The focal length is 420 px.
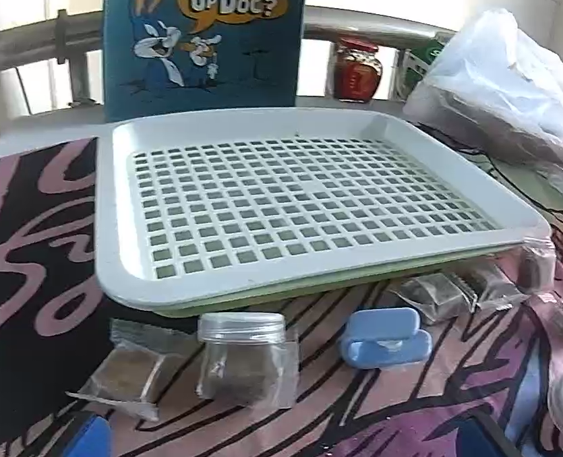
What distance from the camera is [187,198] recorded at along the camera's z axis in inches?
11.62

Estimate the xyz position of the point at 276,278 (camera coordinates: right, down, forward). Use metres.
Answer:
(-0.002, 0.023, 0.186)

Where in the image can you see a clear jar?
(242, 331)

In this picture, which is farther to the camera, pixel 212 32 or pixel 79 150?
pixel 212 32

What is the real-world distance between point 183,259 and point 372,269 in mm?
106

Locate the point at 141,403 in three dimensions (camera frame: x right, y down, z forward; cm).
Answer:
(-5.5, 6.7, 14.6)

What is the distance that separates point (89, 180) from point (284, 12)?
33.4cm

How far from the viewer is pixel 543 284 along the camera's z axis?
0.248 meters

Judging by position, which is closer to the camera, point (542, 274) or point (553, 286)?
point (542, 274)

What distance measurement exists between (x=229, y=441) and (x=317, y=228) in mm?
157

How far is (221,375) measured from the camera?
6.45 inches

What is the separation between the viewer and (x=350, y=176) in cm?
35.4

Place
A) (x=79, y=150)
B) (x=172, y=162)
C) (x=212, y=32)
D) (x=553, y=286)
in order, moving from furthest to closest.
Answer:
1. (x=212, y=32)
2. (x=79, y=150)
3. (x=172, y=162)
4. (x=553, y=286)

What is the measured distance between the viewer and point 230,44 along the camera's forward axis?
0.499m

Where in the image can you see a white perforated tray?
(171, 276)

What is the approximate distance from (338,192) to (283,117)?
0.132m

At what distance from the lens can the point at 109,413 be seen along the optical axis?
15.6 centimetres

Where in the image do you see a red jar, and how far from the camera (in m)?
(354, 70), 0.609 m

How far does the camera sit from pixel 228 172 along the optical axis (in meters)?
0.337

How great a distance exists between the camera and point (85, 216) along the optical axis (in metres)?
0.284

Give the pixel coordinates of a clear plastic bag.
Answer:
[508,94]

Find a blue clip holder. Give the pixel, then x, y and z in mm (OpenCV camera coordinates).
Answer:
(387, 346), at (50, 54, 183)
